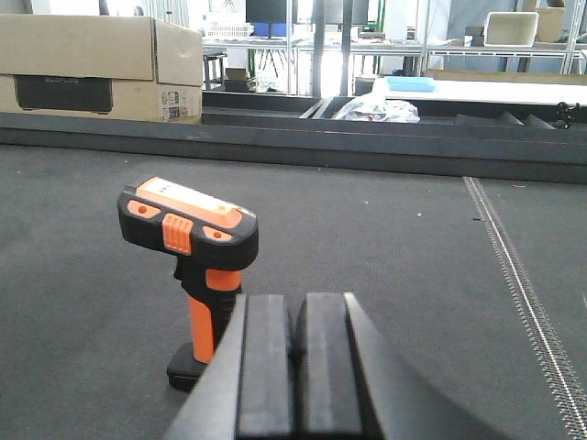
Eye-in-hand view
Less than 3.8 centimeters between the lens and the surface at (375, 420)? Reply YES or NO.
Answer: NO
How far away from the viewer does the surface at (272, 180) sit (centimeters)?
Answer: Around 90.4 centimeters.
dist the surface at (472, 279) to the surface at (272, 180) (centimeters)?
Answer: They're about 44.5 centimeters apart.
